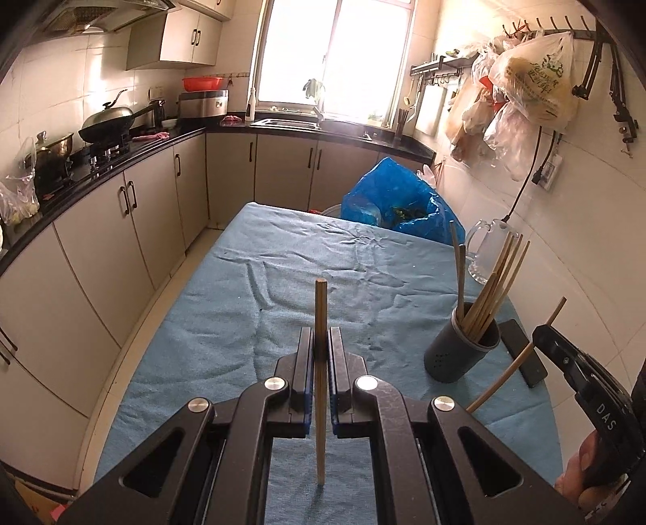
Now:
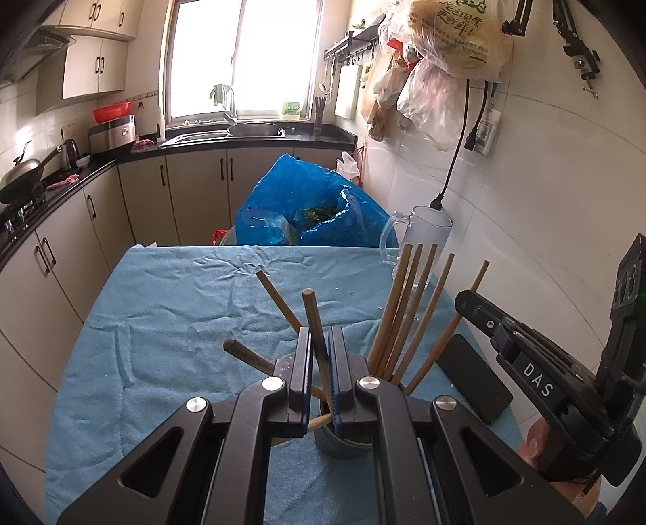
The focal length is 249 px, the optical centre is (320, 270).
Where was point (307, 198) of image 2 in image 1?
[399, 198]
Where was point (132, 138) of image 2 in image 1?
[224, 111]
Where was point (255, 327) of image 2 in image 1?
[378, 281]
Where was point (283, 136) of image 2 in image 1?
[369, 139]
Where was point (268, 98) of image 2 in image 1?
[353, 101]
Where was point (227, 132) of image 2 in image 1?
[315, 125]
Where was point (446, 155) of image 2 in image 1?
[516, 184]
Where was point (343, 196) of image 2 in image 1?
[433, 202]
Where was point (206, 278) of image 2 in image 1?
[331, 239]
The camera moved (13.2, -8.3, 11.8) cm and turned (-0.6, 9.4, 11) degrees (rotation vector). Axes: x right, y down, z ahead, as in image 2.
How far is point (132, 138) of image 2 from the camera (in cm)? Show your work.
Match in image 1: (224, 111)
Lens distortion: too large to triangulate
Estimated depth: about 102.2 cm
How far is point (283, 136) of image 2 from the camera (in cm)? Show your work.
Match in image 1: (369, 139)
Lens distortion: too large to triangulate
Estimated depth: about 127.7 cm
